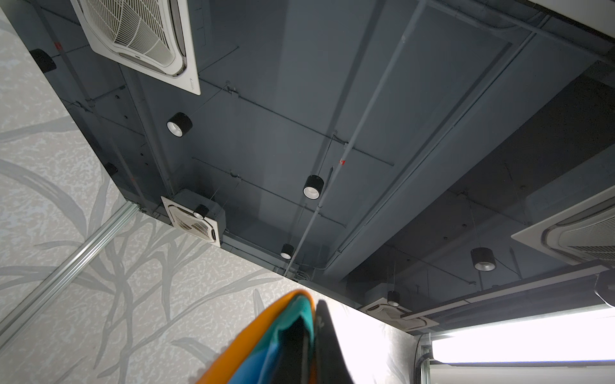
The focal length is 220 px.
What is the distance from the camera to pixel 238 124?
293.9cm

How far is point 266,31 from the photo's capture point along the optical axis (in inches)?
82.95

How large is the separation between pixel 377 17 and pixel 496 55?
972mm

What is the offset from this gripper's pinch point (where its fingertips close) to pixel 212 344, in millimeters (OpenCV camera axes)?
(-252, 334, 484)

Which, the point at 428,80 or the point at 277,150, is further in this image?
the point at 277,150

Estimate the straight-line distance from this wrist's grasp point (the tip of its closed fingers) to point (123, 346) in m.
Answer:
0.70

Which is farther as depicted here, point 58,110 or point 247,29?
point 247,29

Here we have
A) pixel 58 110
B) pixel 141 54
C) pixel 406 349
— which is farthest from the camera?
pixel 141 54

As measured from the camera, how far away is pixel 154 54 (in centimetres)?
161.9

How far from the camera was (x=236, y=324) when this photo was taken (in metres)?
0.62

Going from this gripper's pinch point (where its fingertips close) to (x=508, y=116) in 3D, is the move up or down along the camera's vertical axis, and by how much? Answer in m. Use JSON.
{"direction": "up", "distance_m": 0.537}

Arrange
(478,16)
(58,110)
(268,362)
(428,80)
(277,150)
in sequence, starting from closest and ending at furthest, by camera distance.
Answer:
1. (268,362)
2. (58,110)
3. (478,16)
4. (428,80)
5. (277,150)

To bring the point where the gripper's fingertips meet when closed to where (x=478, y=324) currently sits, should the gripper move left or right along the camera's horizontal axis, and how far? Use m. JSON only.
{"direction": "right", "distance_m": 0.425}

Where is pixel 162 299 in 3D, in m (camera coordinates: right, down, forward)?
(-0.404, 0.284, 0.605)

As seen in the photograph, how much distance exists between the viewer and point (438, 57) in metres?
1.84

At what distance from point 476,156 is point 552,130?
3.172 ft

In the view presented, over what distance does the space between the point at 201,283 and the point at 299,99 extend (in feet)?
7.23

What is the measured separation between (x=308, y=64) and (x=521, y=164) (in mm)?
2415

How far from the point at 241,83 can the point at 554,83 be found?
8.698 feet

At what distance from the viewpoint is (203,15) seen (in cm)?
156.8

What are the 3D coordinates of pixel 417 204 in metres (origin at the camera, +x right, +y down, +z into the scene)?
(1.167, 0.129, 2.271)

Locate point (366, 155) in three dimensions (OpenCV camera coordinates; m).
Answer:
(0.748, -0.413, 2.680)

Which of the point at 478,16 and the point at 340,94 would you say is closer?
the point at 478,16

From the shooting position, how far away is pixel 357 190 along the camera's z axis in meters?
3.10

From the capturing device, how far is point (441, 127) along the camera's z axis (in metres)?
1.87

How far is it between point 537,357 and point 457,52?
2.10 metres

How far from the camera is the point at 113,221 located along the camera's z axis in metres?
0.66
